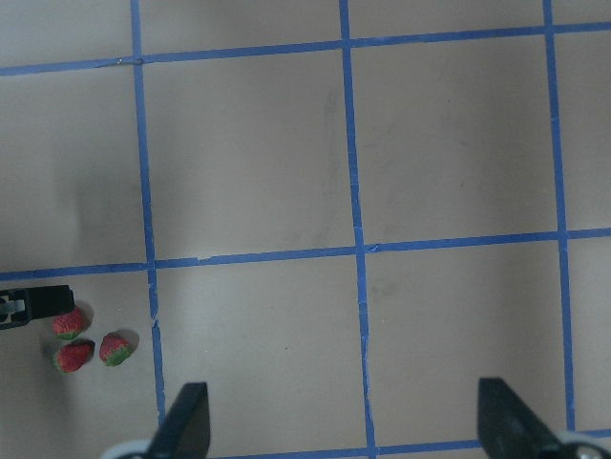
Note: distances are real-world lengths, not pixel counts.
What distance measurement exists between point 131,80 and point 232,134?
5.22 inches

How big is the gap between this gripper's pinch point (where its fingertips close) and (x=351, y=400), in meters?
0.389

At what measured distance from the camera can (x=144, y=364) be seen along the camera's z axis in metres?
0.521

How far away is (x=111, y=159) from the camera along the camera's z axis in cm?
51.6

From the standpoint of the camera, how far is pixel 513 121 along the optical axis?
51.3 centimetres

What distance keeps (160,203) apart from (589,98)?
0.512 metres

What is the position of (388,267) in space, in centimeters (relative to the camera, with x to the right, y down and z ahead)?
(9.5, 4.2, 51.7)

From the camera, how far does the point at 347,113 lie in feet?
1.685

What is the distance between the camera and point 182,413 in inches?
4.88

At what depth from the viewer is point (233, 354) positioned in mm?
520

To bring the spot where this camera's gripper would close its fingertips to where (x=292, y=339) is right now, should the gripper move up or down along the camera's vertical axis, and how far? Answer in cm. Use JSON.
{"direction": "down", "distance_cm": 7.0}

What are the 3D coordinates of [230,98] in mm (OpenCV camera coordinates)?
(-88, -153, 514)

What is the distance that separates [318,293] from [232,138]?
0.206 m

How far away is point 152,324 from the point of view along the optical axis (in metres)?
0.520

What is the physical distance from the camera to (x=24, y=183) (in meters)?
0.516

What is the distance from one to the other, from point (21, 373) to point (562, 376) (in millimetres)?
639

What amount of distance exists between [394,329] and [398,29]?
13.69 inches

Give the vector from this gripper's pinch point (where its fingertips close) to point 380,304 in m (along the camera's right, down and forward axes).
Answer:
(0.074, 0.028, 0.358)

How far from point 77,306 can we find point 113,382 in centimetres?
9.9

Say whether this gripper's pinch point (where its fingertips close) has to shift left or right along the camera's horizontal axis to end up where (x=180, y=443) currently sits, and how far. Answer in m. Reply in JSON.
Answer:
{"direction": "left", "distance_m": 0.045}

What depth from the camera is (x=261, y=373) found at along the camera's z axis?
1.706ft

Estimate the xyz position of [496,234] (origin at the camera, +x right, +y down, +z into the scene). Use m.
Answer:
(0.221, 0.004, 0.516)
